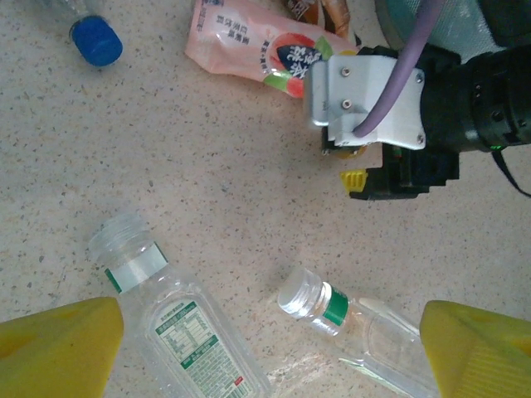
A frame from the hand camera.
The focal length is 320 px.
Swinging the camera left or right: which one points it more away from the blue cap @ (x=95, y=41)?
right
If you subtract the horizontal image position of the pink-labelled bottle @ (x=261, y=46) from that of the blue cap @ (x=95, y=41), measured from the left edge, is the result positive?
no
